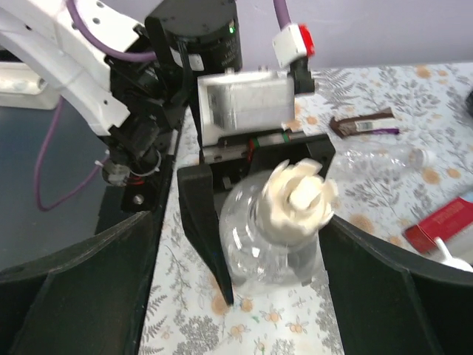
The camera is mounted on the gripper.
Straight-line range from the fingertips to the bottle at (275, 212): 1.3 inches.
